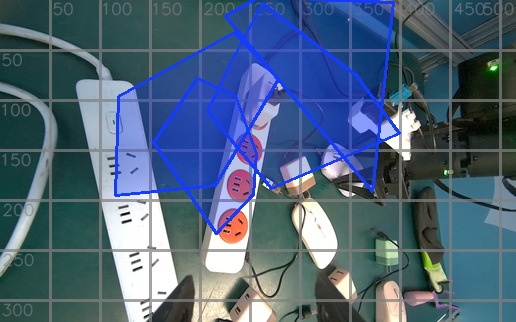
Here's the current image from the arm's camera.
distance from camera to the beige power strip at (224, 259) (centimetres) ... 20.0
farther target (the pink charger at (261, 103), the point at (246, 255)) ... point at (246, 255)
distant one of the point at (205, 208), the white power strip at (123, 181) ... point at (205, 208)
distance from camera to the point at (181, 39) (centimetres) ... 22.4
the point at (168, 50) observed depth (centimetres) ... 21.5
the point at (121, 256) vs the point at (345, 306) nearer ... point at (345, 306)
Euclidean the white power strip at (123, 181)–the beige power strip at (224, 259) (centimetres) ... 12.4
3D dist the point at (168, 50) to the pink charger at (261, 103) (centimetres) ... 13.5
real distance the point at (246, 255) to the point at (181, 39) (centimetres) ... 26.6
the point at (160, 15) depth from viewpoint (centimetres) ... 21.4
